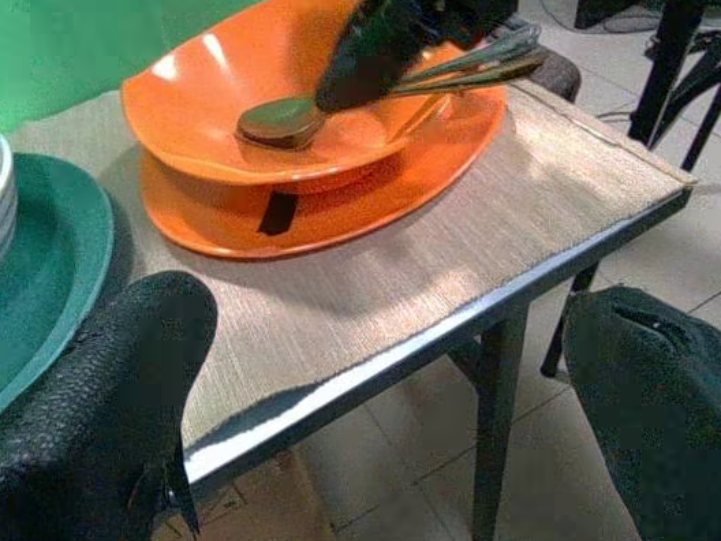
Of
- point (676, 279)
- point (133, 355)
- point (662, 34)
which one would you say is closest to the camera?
point (133, 355)

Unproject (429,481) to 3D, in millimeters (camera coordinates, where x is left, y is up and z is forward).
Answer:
(-98, -302, 816)

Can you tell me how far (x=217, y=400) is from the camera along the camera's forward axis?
8.72 inches

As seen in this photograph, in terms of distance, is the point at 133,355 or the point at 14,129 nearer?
the point at 133,355

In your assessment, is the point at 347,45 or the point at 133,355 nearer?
the point at 133,355

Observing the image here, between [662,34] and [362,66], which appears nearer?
[362,66]

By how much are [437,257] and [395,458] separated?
645 mm

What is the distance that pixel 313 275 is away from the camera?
0.255m

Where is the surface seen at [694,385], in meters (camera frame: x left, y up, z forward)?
(-0.040, -0.014, 0.069)

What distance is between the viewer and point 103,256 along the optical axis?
240mm

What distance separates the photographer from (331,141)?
307mm

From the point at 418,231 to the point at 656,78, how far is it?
0.415m

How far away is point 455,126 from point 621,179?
0.085 meters

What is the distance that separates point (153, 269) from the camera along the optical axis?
0.269m

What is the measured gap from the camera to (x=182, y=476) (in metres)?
0.095

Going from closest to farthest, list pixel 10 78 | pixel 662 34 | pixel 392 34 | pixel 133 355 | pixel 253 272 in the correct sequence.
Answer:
pixel 133 355, pixel 392 34, pixel 253 272, pixel 10 78, pixel 662 34

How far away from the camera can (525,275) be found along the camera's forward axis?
0.809 ft

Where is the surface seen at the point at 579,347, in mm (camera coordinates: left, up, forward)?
(-37, -13, 96)

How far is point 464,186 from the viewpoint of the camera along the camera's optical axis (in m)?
0.282

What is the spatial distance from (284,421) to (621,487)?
0.489 feet

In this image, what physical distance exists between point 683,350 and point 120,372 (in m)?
0.071

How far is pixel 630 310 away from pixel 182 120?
10.33 inches

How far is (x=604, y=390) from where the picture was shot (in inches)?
3.44
